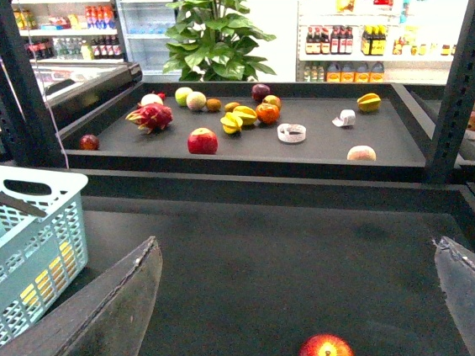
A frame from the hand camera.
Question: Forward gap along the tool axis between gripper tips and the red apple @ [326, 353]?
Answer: To be level with the red apple @ [326, 353], the gripper must still advance 18.5 cm.

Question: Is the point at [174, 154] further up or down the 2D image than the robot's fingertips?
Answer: In the 2D image, the point at [174, 154] appears further up.

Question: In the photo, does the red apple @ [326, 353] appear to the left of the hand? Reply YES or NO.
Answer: NO

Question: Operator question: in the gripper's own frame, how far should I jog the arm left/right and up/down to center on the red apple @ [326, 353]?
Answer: The in-plane displacement from the gripper axis to the red apple @ [326, 353] amounts to 7.5 cm to the right and 36.4 cm down.

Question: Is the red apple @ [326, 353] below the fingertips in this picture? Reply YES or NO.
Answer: YES.

